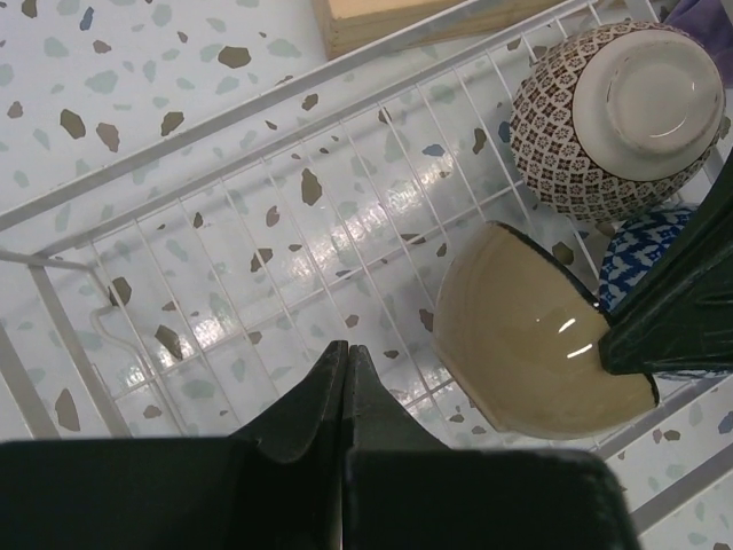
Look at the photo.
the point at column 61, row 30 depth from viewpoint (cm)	28.6
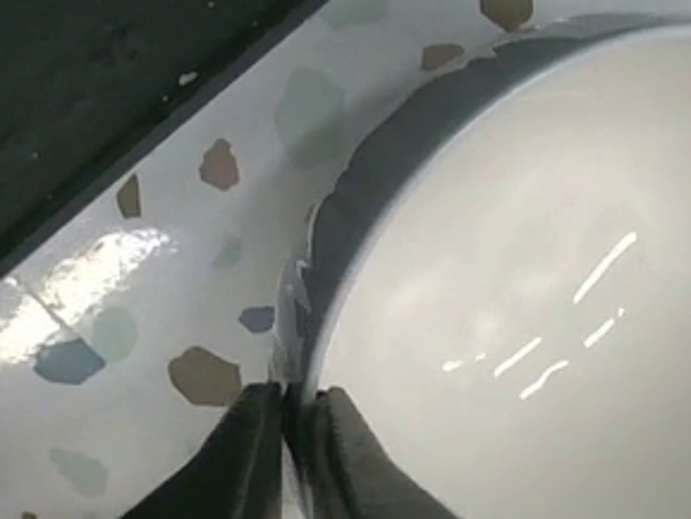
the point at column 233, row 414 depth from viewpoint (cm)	13.0
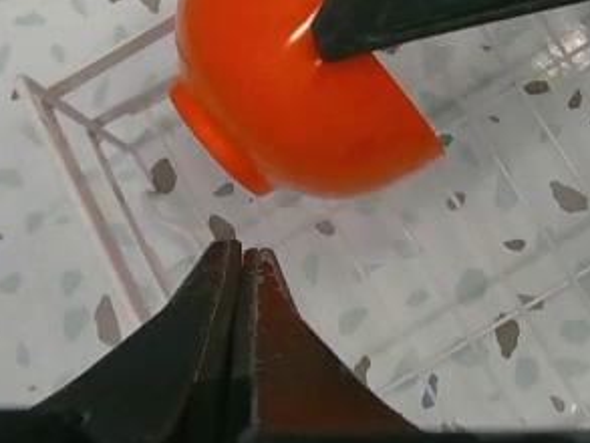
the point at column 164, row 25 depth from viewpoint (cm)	31.7
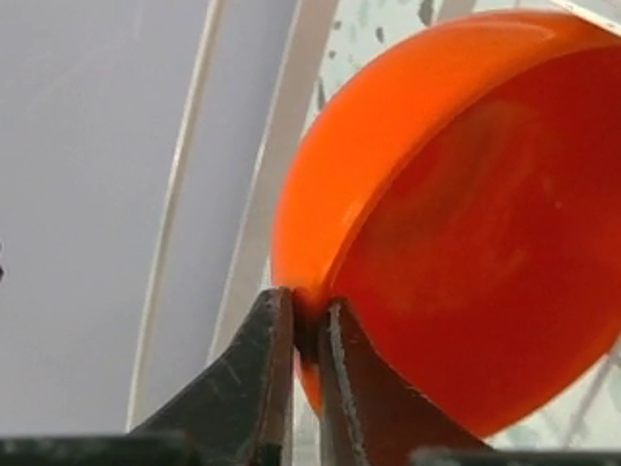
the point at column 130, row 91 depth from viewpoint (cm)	61.8
